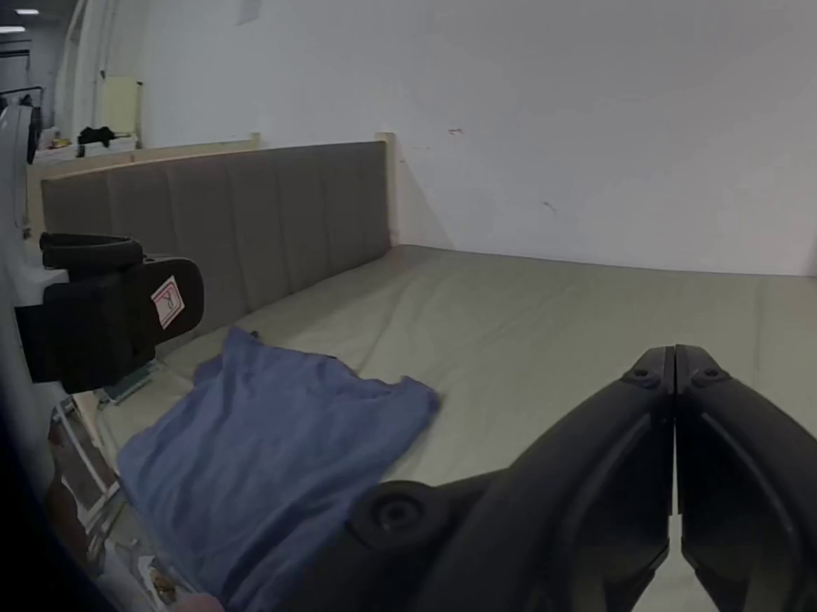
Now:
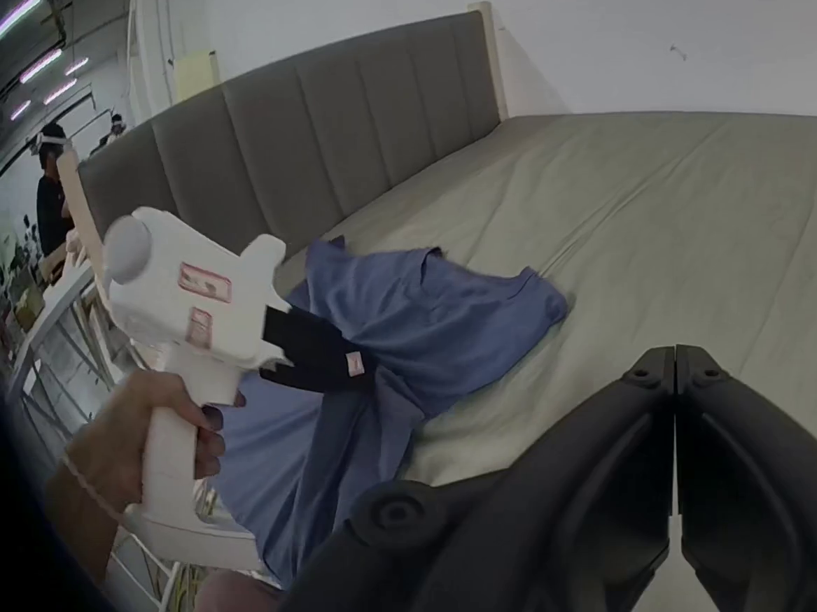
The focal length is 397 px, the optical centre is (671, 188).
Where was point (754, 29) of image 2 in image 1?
[617, 191]
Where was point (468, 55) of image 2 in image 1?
[370, 180]
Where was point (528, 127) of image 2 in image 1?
[415, 257]
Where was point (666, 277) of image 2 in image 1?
[512, 401]
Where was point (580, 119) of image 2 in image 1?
[461, 256]
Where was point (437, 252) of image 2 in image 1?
[334, 359]
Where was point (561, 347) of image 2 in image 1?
[428, 445]
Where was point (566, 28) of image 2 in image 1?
[458, 171]
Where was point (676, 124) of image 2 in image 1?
[544, 270]
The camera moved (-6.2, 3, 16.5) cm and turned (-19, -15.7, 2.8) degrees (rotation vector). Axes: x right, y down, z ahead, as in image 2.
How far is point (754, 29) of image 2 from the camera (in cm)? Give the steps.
In image 1: (617, 191)
Lens distortion: too large to triangulate
Depth ≈ 95.4 cm
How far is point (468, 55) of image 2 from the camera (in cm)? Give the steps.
In image 1: (370, 180)
Lens distortion: too large to triangulate
Depth ≈ 100.3 cm
